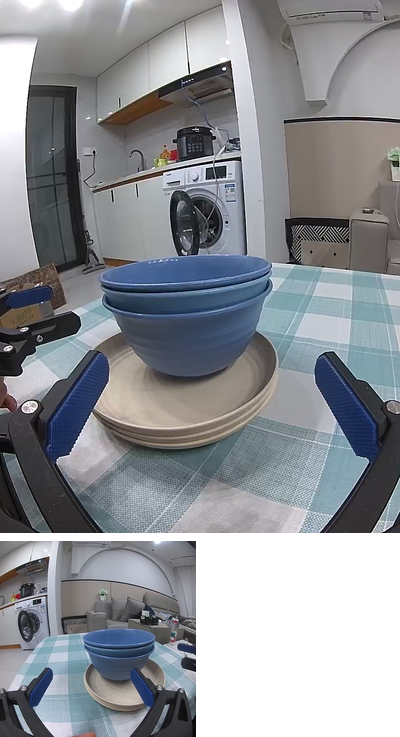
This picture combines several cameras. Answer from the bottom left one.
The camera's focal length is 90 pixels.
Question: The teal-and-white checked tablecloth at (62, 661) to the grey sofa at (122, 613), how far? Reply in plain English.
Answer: About 1.48 metres, straight-line.

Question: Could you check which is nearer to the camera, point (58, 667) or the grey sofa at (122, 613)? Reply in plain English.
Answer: Point (58, 667) is closest.

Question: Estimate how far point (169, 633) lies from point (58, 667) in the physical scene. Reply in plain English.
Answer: My estimate is 1.00 metres.

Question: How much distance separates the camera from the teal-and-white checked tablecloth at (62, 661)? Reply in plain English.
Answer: It's 0.31 metres away.

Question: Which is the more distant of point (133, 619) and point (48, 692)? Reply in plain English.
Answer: Point (133, 619) is deeper.

